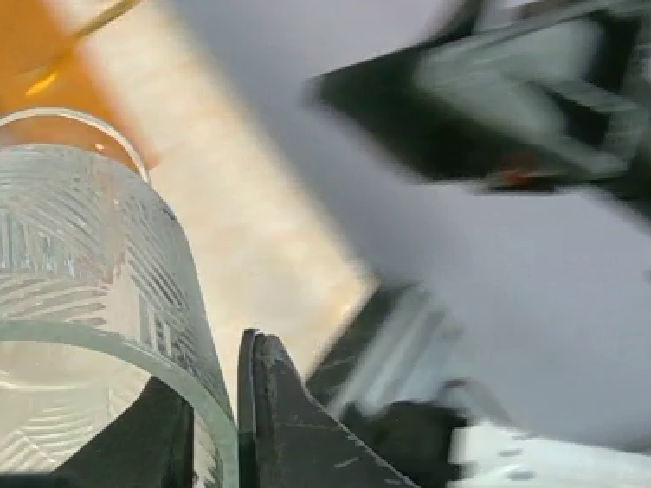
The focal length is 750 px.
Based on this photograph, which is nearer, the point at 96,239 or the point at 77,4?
the point at 96,239

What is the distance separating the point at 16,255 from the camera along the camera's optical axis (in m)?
0.114

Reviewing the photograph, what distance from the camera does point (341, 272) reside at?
0.830 meters

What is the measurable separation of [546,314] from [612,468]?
36.3cm

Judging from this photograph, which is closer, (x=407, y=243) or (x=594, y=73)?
(x=594, y=73)

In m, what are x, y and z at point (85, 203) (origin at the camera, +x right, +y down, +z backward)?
(-0.044, -0.007, -0.133)

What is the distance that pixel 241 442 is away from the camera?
0.112 m

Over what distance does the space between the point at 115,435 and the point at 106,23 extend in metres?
0.662

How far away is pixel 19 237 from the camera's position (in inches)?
4.68

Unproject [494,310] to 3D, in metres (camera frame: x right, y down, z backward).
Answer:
(0.192, 0.078, -0.900)

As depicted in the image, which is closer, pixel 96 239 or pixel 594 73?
pixel 96 239

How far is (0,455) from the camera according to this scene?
15.3cm

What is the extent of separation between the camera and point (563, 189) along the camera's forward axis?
323 millimetres

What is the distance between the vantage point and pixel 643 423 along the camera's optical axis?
0.878 metres

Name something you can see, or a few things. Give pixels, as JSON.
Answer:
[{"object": "clear patterned wine glass", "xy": [19, 300]}]

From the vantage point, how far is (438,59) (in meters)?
0.261

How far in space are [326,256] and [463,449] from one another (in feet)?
0.992

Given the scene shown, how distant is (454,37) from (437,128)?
4.9cm
